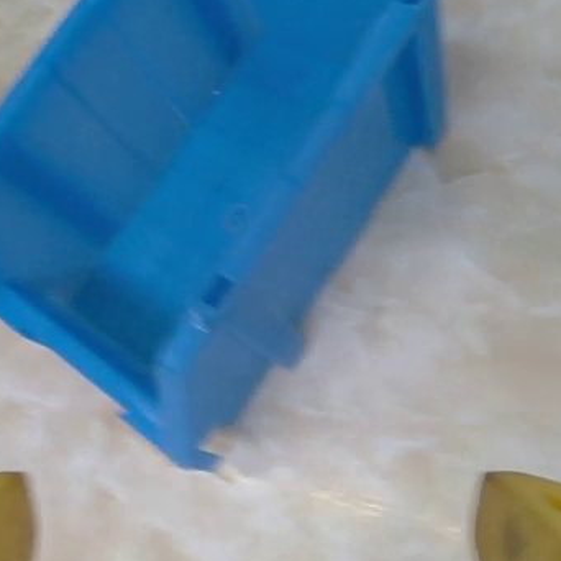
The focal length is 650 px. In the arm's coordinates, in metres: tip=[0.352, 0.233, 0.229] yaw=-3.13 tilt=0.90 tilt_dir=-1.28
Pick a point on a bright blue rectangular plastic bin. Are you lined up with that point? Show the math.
Bright blue rectangular plastic bin: at (155, 205)
Spot straight below the gripper: (415, 524)
Gap right in the image ≈ -0.133 m
Gap up in the image ≈ 0.178 m
Image right, in the arm's axes = (cos(yaw), sin(yaw)) = (cos(-3.13), sin(-3.13)) = (-1.000, -0.012)
Image up, in the arm's axes = (-sin(yaw), cos(yaw)) = (0.012, -1.000)
Move = gap right × image right + gap up × image up = -0.133 × (-1.000, -0.012) + 0.178 × (0.012, -1.000) = (0.135, -0.176) m
Goal = tip + move = (0.352, 0.233) + (0.135, -0.176) = (0.487, 0.057) m
Length of the move = √(0.135² + (-0.176)²) = 0.222 m
Lined up (within 0.02 m)? 0.222 ≥ 0.02, so no
